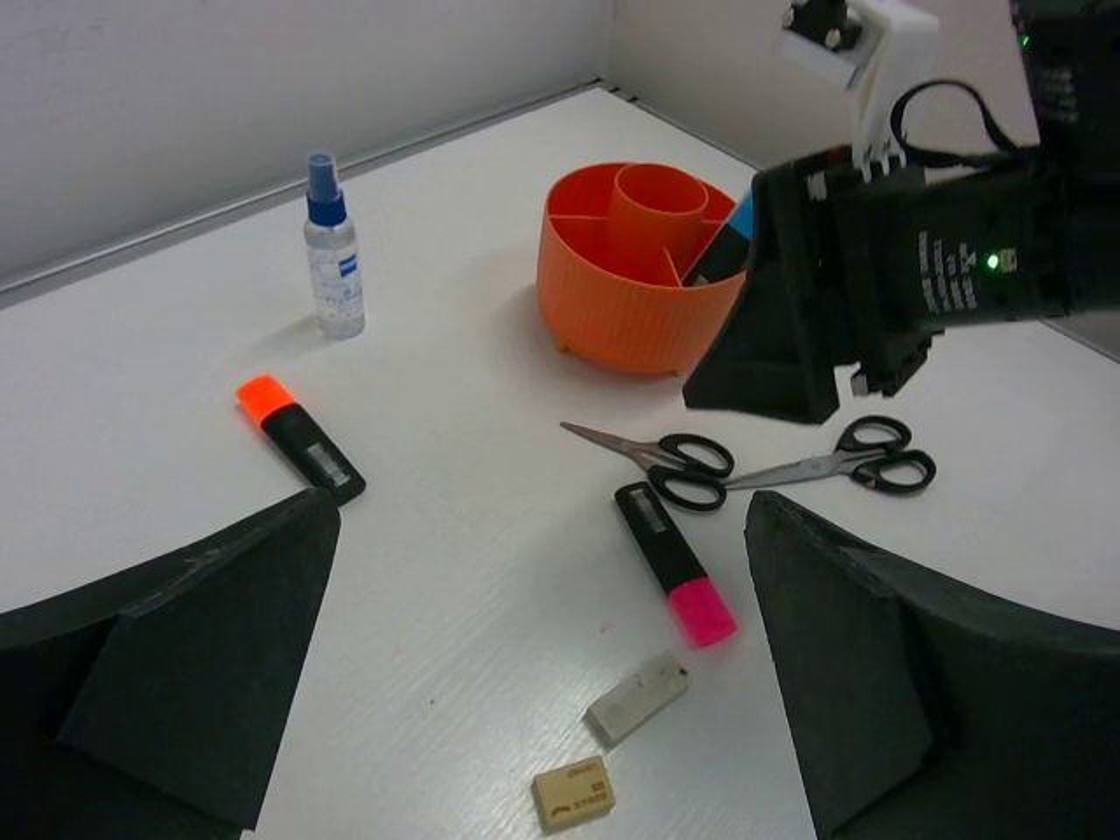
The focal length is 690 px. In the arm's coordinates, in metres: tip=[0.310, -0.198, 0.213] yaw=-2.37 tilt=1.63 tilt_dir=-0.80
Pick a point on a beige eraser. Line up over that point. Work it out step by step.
Beige eraser: at (573, 795)
Going straight down, the gripper lands at: (493, 786)
Error right in the image ≈ 0.035 m
Error up in the image ≈ -0.005 m
Image right, in the arm's axes = (cos(yaw), sin(yaw)) = (cos(-2.37), sin(-2.37)) = (-0.717, -0.697)
Image up, in the arm's axes = (-sin(yaw), cos(yaw)) = (0.697, -0.717)
Move = error right * image right + error up * image up = 0.035 * (-0.717, -0.697) + (-0.005) * (0.697, -0.717) = (-0.029, -0.021) m
New position = tip + move = (0.310, -0.198) + (-0.029, -0.021) = (0.281, -0.219) m
Length of the move = sqrt((-0.029)^2 + (-0.021)^2) = 0.036 m
Lined up before the move (within 0.02 m)? 0.036 >= 0.02, so no
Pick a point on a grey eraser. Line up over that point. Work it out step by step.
Grey eraser: at (662, 678)
Going straight down, the gripper lands at: (493, 786)
Error right in the image ≈ 0.081 m
Error up in the image ≈ 0.051 m
Image right, in the arm's axes = (cos(yaw), sin(yaw)) = (cos(-2.37), sin(-2.37)) = (-0.717, -0.697)
Image up, in the arm's axes = (-sin(yaw), cos(yaw)) = (0.697, -0.717)
Move = error right * image right + error up * image up = 0.081 * (-0.717, -0.697) + 0.051 * (0.697, -0.717) = (-0.023, -0.093) m
New position = tip + move = (0.310, -0.198) + (-0.023, -0.093) = (0.287, -0.291) m
Length of the move = sqrt((-0.023)^2 + (-0.093)^2) = 0.096 m
Lined up before the move (within 0.02 m)? 0.096 >= 0.02, so no
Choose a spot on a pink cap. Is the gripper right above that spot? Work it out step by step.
Pink cap: at (697, 604)
Going straight down, the gripper lands at: (493, 786)
Error right in the image ≈ 0.103 m
Error up in the image ≈ 0.089 m
Image right, in the arm's axes = (cos(yaw), sin(yaw)) = (cos(-2.37), sin(-2.37)) = (-0.717, -0.697)
Image up, in the arm's axes = (-sin(yaw), cos(yaw)) = (0.697, -0.717)
Move = error right * image right + error up * image up = 0.103 * (-0.717, -0.697) + 0.089 * (0.697, -0.717) = (-0.012, -0.136) m
New position = tip + move = (0.310, -0.198) + (-0.012, -0.136) = (0.298, -0.334) m
Length of the move = sqrt((-0.012)^2 + (-0.136)^2) = 0.137 m
Lined up (within 0.02 m)? 0.137 >= 0.02, so no
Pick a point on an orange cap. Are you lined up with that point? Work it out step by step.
Orange cap: at (263, 394)
Going straight down, the gripper lands at: (493, 786)
Error right in the image ≈ -0.156 m
Error up in the image ≈ 0.209 m
Image right, in the arm's axes = (cos(yaw), sin(yaw)) = (cos(-2.37), sin(-2.37)) = (-0.717, -0.697)
Image up, in the arm's axes = (-sin(yaw), cos(yaw)) = (0.697, -0.717)
Move = error right * image right + error up * image up = -0.156 * (-0.717, -0.697) + 0.209 * (0.697, -0.717) = (0.258, -0.041) m
New position = tip + move = (0.310, -0.198) + (0.258, -0.041) = (0.568, -0.239) m
Length of the move = sqrt(0.258^2 + (-0.041)^2) = 0.261 m
Lined up (within 0.02 m)? 0.261 >= 0.02, so no
